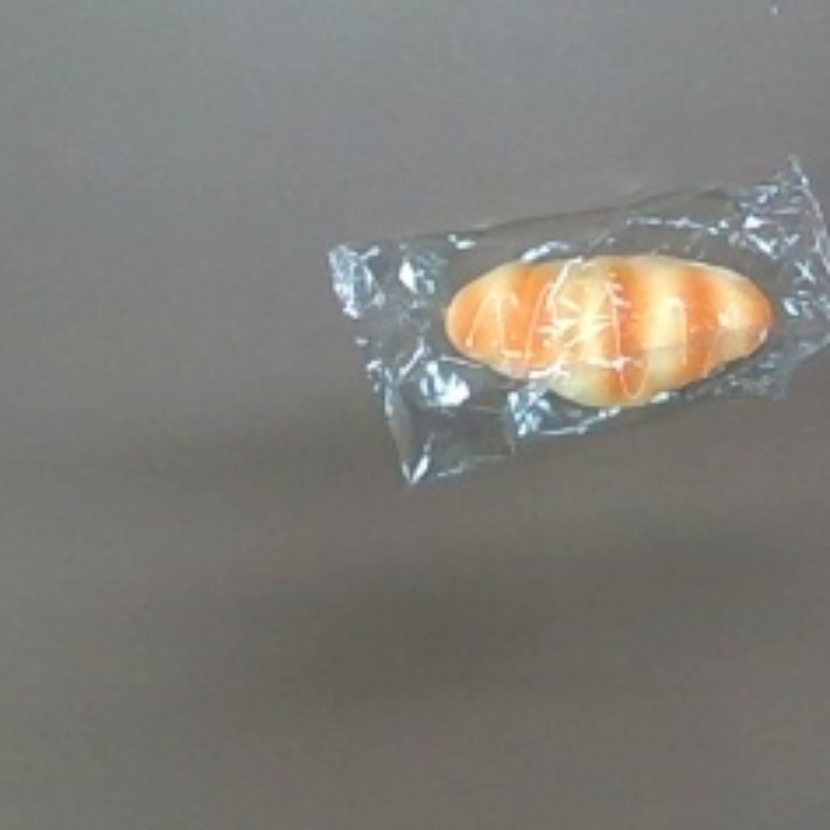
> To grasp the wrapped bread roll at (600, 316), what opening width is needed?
6.3 cm
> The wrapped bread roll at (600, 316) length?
13.6 cm
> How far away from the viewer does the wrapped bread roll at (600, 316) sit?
55.7 cm
